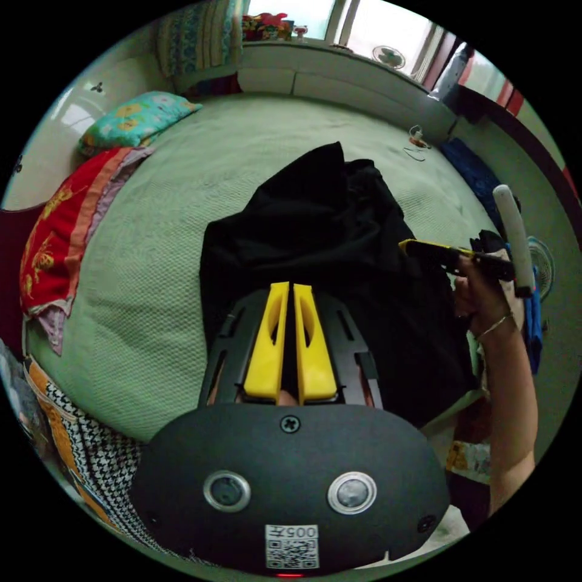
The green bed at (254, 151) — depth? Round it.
42 cm
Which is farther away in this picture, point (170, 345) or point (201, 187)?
Point (201, 187)
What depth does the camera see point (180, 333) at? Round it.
27 cm
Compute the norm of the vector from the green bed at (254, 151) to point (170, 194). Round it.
29 cm
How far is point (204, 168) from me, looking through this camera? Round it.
39 cm
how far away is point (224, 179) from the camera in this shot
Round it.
37 cm
